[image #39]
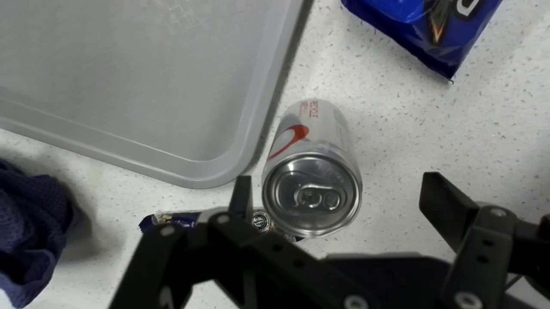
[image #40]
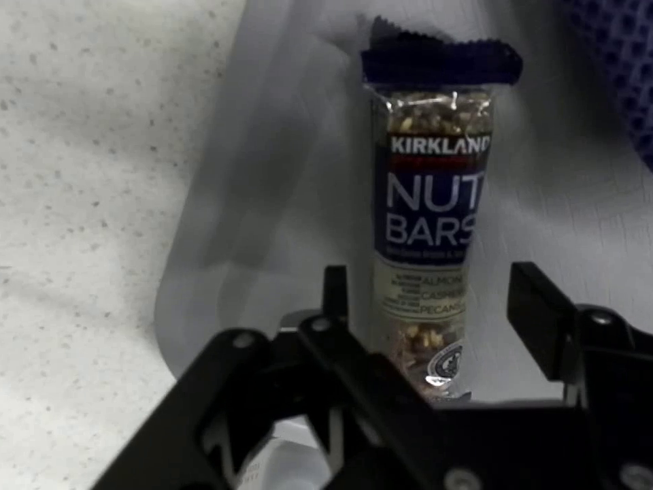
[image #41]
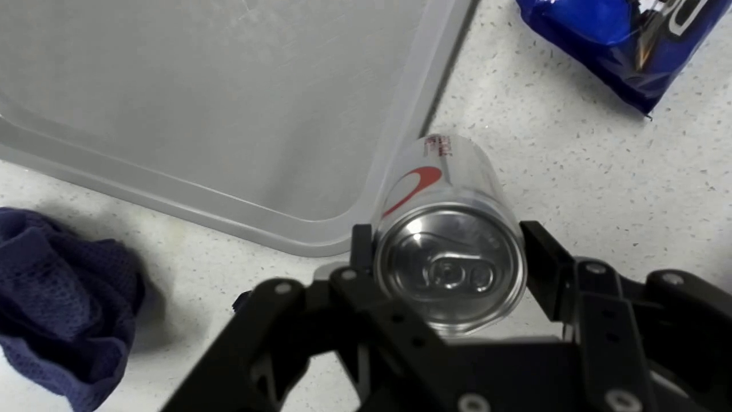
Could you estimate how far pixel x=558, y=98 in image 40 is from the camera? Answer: 158 millimetres
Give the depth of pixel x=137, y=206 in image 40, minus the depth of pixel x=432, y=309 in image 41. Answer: 26 millimetres
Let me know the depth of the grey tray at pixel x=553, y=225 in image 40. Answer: 181 millimetres
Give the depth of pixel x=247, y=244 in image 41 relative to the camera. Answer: 307 millimetres
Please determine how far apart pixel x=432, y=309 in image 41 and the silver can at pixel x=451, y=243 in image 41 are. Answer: 27 millimetres
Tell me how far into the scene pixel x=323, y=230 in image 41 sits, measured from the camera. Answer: 288 millimetres
